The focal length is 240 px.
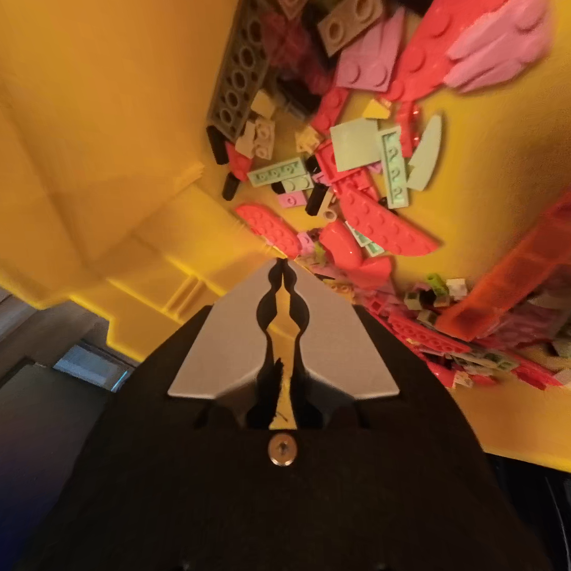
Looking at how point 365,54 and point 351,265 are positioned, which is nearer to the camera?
point 365,54

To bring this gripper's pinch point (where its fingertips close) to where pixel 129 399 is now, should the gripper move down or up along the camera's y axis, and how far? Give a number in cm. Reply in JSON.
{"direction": "down", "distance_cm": 4.5}

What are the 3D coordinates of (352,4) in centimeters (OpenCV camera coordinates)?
(1.8, -7.4, 6.3)

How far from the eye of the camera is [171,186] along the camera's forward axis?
0.128 m

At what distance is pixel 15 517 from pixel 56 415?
0.266 metres

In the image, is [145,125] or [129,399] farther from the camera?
[145,125]

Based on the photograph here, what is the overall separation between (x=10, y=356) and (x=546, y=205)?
226.5cm

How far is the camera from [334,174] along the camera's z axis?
0.106 m

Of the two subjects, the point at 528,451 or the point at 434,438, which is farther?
the point at 528,451

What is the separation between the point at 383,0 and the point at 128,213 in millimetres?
120

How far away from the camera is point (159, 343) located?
0.125 metres

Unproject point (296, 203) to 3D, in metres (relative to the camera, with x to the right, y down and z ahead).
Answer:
(0.006, -0.043, 0.127)

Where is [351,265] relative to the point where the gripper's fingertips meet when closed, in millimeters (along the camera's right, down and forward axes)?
(36, 4, -21)

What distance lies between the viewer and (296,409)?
0.477ft

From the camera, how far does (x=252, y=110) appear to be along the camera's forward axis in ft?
0.335

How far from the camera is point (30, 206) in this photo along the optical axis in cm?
6.9

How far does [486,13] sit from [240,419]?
124mm

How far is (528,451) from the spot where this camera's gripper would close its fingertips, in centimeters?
19.7

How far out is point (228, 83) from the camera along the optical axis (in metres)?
0.096

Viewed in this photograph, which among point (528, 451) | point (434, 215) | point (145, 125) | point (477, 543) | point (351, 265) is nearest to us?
point (477, 543)

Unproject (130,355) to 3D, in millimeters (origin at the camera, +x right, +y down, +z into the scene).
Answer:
(-76, 34, 117)

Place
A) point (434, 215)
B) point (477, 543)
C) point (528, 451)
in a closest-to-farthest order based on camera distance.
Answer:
point (477, 543)
point (434, 215)
point (528, 451)

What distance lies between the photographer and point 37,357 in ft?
5.069

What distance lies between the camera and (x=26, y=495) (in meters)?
0.740

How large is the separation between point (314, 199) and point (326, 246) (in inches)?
1.02

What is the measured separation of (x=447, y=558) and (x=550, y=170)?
10.9 cm

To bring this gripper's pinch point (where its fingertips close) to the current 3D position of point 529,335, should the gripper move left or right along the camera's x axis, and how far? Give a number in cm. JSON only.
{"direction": "right", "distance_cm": 13.4}
